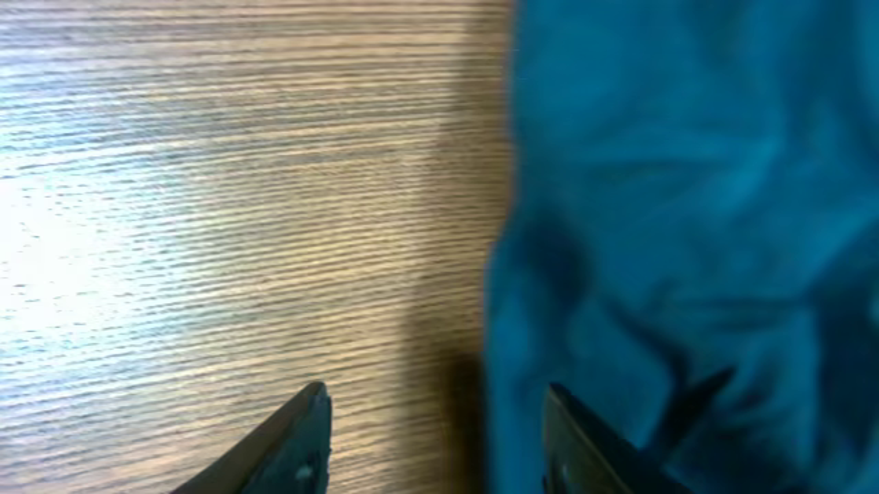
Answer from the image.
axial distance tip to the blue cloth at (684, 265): 8.4 cm
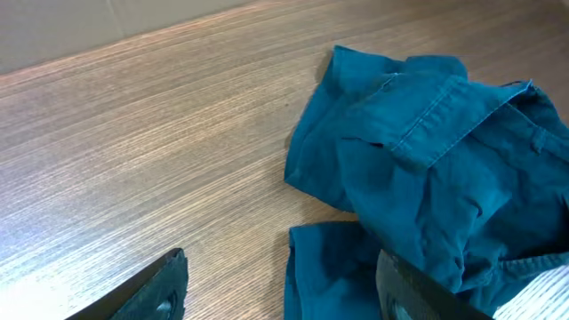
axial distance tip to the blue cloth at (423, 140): 16.5 cm
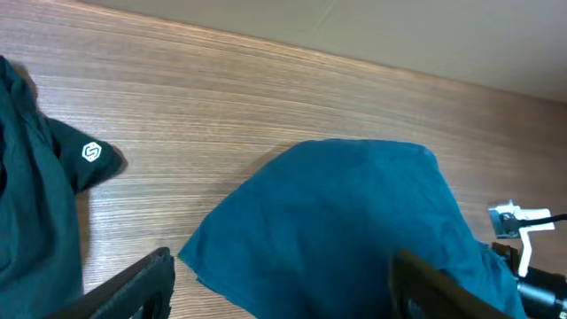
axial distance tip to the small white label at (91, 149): 19.6 cm
